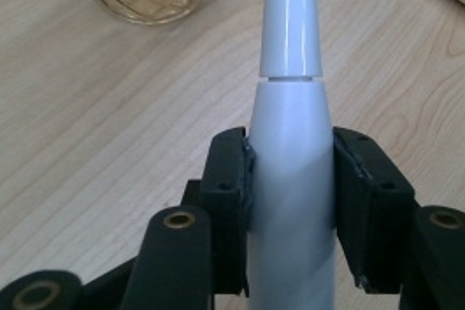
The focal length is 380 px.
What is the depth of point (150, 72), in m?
0.21
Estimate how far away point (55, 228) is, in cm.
18.4
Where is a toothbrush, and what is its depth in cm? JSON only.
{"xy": [292, 221], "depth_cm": 8.6}
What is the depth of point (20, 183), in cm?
18.9
